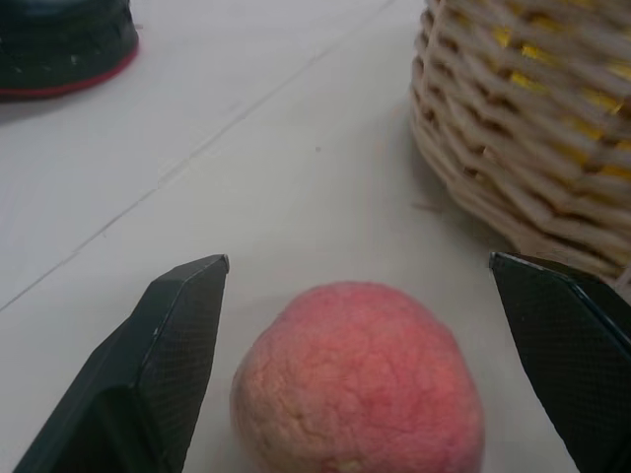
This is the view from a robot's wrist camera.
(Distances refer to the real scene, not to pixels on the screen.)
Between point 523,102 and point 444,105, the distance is 37mm.
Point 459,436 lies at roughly 72mm from the camera.
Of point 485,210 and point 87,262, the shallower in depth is point 485,210.
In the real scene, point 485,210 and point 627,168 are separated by 45mm, point to point.
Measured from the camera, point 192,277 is 79mm away.
